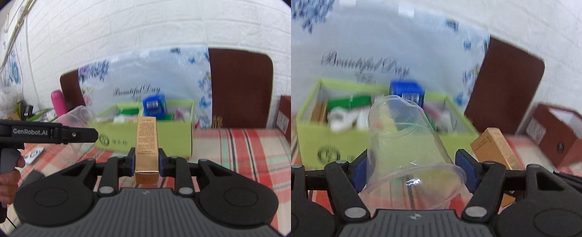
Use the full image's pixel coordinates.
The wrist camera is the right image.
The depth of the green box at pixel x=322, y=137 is 243 millimetres.
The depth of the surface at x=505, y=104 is 519 millimetres.
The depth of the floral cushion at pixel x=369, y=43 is 339 millimetres.
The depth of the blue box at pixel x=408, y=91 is 342 millimetres.
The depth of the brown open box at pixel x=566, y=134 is 475 millimetres.
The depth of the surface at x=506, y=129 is 575 millimetres.
